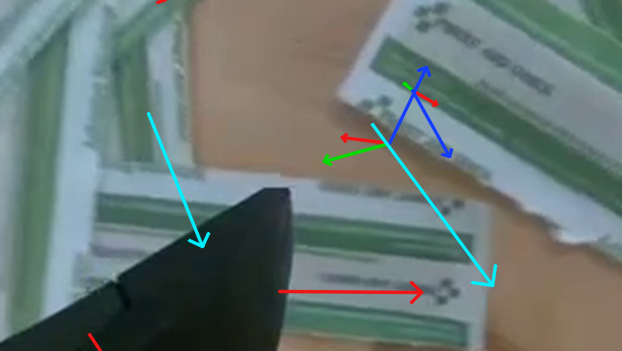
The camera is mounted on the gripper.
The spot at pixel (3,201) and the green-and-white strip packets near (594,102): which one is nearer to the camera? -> The green-and-white strip packets near (594,102).
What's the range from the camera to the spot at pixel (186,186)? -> About 150 millimetres.
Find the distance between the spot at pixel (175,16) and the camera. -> Somewhere near 137 millimetres.
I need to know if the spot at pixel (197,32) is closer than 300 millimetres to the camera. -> Yes.
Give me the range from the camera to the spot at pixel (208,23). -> Depth: 137 millimetres.
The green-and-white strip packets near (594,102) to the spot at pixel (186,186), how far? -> Straight line: 81 millimetres.
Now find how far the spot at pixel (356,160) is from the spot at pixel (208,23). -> Straight line: 38 millimetres.
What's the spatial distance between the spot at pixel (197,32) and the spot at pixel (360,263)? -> My estimate is 55 millimetres.
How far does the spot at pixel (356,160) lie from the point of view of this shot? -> It's 139 millimetres away.
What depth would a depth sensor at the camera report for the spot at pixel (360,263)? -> Around 147 millimetres.
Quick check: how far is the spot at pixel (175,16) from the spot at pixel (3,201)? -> Close to 57 millimetres.
